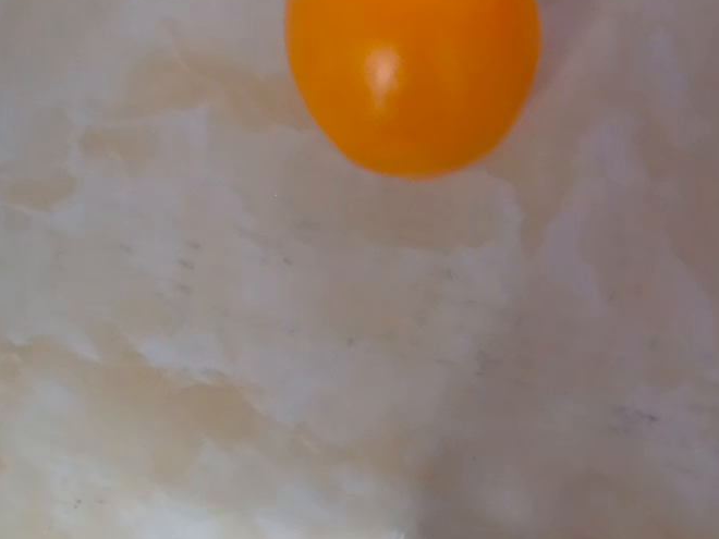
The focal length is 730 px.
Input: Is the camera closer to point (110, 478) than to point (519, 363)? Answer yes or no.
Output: No.
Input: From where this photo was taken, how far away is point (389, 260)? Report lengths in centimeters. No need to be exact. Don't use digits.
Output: Twelve centimetres.
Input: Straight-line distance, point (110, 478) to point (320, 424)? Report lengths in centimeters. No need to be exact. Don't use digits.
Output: Four centimetres.
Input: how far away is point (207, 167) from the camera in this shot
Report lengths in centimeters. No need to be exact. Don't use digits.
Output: Thirteen centimetres.
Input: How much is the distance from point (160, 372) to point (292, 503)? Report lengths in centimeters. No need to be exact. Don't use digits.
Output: Three centimetres.
